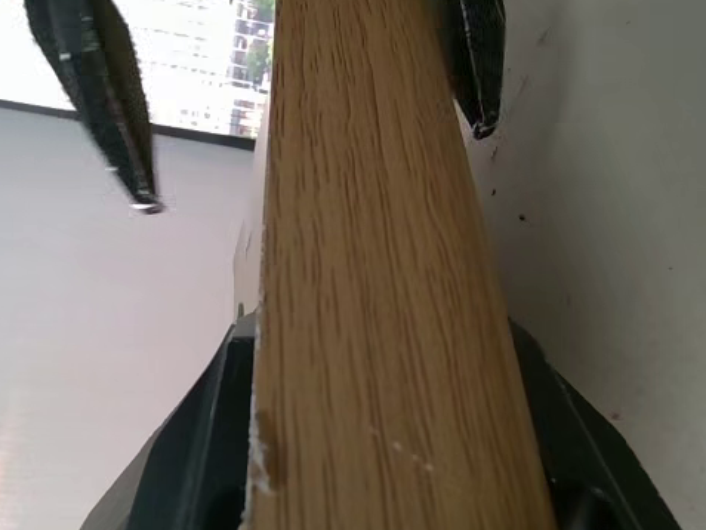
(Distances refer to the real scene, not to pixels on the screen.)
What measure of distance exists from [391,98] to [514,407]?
52 mm

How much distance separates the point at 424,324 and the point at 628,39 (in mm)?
84

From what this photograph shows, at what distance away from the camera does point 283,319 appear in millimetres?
63

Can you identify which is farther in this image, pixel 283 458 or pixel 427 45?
pixel 427 45

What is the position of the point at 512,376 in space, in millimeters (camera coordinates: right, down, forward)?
(18, 13, 66)

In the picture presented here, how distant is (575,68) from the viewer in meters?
0.13

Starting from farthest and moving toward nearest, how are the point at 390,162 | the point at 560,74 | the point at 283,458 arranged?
the point at 560,74 > the point at 390,162 > the point at 283,458

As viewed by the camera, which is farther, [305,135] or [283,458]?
[305,135]

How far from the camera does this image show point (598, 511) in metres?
0.06

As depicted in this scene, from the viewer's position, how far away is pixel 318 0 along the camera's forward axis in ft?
0.35

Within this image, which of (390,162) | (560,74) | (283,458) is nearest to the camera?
(283,458)

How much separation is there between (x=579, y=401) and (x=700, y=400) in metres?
0.03

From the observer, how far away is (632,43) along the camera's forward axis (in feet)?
0.38

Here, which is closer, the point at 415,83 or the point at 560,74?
the point at 415,83

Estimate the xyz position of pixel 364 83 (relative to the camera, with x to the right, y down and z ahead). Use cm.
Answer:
(0.2, -2.9, 9.4)

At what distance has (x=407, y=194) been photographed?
7.8cm

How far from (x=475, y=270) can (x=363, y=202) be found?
0.02 metres

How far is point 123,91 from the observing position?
10.6 centimetres

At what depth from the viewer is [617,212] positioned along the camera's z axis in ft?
0.37

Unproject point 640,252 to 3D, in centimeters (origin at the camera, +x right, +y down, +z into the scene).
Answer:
(5.0, -0.2, 10.5)

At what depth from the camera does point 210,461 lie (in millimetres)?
63

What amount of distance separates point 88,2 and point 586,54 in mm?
100

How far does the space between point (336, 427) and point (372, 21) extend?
0.252 ft
